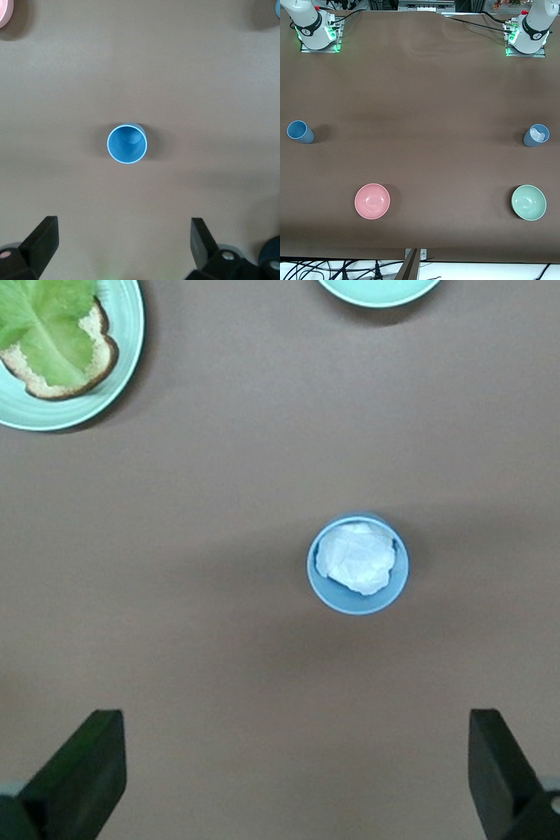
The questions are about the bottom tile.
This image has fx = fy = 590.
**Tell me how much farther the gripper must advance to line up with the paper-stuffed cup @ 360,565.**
34 cm.

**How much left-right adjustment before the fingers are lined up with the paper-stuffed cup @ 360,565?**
Right: 3 cm.

